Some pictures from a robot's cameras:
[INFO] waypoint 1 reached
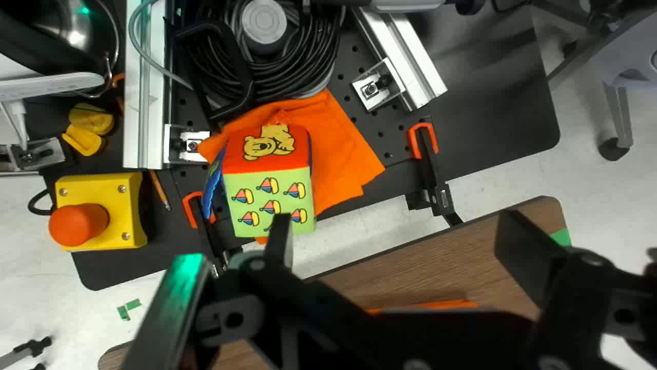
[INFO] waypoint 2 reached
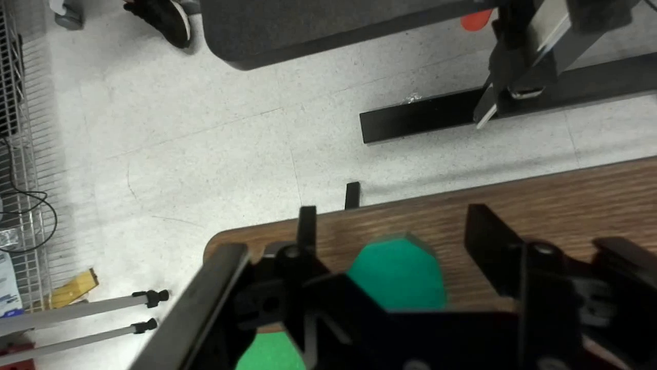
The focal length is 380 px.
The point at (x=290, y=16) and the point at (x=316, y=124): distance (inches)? 28.9 in.
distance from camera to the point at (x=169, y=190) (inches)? 40.5 in.
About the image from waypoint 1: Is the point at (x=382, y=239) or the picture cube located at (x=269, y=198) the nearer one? The picture cube located at (x=269, y=198).
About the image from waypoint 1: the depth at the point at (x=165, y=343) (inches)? 3.3 in.
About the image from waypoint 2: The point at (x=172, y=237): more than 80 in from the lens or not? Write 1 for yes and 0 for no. 0
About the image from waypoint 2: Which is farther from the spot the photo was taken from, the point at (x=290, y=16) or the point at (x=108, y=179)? The point at (x=108, y=179).
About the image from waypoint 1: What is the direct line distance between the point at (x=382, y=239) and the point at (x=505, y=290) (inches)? 28.9 in.
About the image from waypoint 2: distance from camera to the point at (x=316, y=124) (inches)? 36.0 in.
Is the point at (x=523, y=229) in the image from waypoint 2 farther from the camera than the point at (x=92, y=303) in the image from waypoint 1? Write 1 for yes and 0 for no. 0
